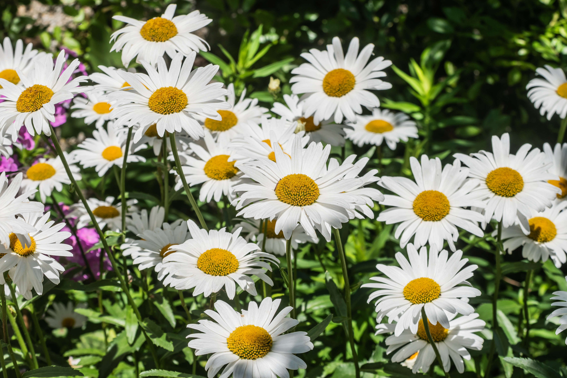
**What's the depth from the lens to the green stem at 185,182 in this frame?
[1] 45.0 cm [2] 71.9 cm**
[1]

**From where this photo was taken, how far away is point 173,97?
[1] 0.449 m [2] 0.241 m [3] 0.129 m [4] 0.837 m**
[1]

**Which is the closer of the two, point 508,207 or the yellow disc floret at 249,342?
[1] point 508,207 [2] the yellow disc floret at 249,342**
[2]

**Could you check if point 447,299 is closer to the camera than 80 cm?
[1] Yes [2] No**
[1]

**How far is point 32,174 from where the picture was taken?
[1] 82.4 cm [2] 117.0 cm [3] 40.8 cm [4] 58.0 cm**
[4]

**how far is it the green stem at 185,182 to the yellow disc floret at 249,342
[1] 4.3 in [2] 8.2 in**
[1]

